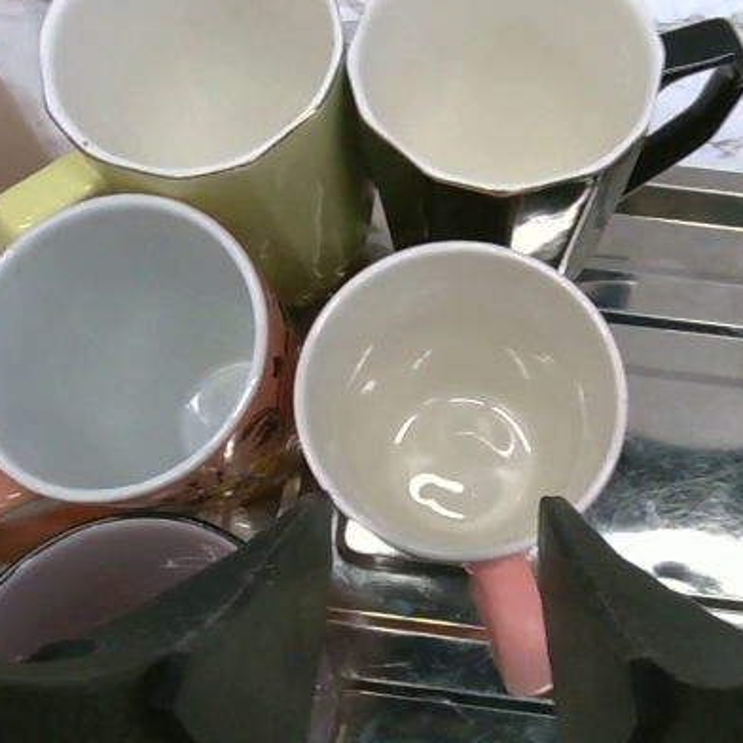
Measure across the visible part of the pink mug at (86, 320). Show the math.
Physical size ~ 8.0 cm
Endpoints: (59, 214), (136, 506)
Size in the image = sqrt((136 - 59)**2 + (506 - 214)**2) = 302 px
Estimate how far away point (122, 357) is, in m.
0.238
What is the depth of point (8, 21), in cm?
33.3
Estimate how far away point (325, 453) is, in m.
0.188
